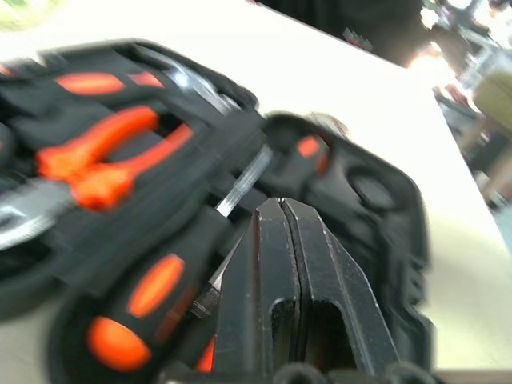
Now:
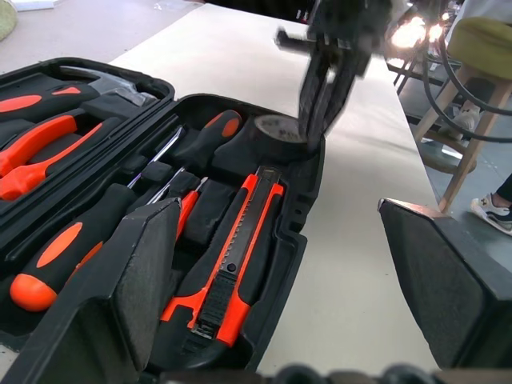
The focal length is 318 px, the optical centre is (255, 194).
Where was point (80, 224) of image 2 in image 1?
[175, 258]
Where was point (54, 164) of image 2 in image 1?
[138, 169]
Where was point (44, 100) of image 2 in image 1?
[121, 84]
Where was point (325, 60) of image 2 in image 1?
moved
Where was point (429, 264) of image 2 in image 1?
on the gripper
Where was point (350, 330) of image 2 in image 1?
out of view
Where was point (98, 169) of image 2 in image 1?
[190, 186]
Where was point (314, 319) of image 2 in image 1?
out of view
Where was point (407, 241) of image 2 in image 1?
on the gripper
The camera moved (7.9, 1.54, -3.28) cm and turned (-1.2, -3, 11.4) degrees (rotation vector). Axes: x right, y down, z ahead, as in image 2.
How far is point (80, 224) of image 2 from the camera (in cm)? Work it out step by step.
Match in image 1: (175, 258)
Lens distortion: small
With the camera's turn undone = (175, 258) rotated by (1.2, 3, -11.4) degrees = (206, 263)
Parallax in x = 206 - 80 = 126 px
Pixels from centre = 206 - 255 = -49 px
Depth = (focal length * move right - pixels from centre * move ahead) / parallax = (318 * 7.9 - (-49) * (-3.28)) / 126 = (2512.2 - 160.72) / 126 = 2351.48 / 126 = 18.7 cm
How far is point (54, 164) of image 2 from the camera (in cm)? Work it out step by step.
Match in image 1: (138, 169)
Lens distortion: small
With the camera's turn undone = (138, 169) rotated by (1.2, 3, -11.4) degrees = (153, 184)
Parallax in x = 153 - 54 = 99 px
Pixels from centre = 153 - 255 = -102 px
Depth = (focal length * move right - pixels from centre * move ahead) / parallax = (318 * 7.9 - (-102) * (-3.28)) / 99 = (2512.2 - 334.56) / 99 = 2177.64 / 99 = 22.0 cm
